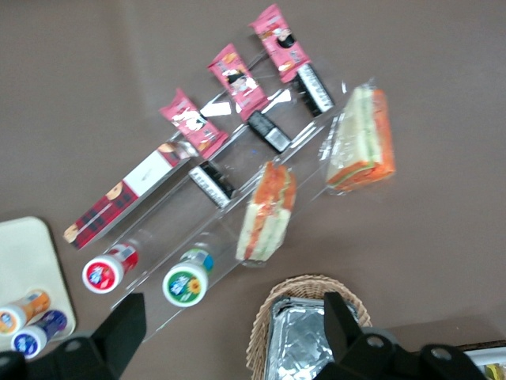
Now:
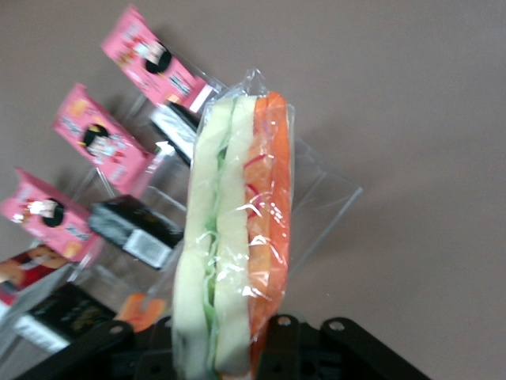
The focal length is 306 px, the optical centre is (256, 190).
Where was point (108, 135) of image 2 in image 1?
[245, 79]
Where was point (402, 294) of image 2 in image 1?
[394, 216]
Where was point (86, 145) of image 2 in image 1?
[230, 82]
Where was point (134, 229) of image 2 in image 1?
[273, 128]
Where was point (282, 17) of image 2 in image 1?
[354, 30]
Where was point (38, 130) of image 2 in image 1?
[180, 68]
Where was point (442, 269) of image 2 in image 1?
[420, 205]
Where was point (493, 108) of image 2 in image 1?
[467, 111]
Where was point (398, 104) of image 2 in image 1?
[413, 97]
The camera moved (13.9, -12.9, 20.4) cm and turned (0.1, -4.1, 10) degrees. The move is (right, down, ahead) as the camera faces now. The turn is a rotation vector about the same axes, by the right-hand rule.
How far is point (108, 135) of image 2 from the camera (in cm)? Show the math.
Same point in image 1: (245, 79)
Lens distortion: small
Corrected for the turn = (245, 79) rotated by (-0.1, 4.1, -10) degrees = (248, 82)
Disparity in x = 248 − 108 = 140 px
Pixels from centre = 248 − 256 = -8 px
Depth = (focal length × move right − pixels from centre × move ahead) / disparity = (306 × 13.9 − (-8) × 20.4) / 140 = (4253.4 − (-163.2)) / 140 = 4416.6 / 140 = 31.5 cm
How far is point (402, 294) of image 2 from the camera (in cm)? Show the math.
Same point in image 1: (394, 216)
Lens distortion: small
Corrected for the turn = (394, 216) rotated by (-0.1, 4.1, -10) degrees = (424, 190)
Disparity in y = 190 − 294 = -104 px
Pixels from centre = 190 − 190 = 0 px
Depth = (focal length × move down − pixels from centre × move ahead) / disparity = (306 × (-12.9) − 0 × 20.4) / (-104) = (-3947.4 − 0) / (-104) = -3947.4 / (-104) = 38.0 cm
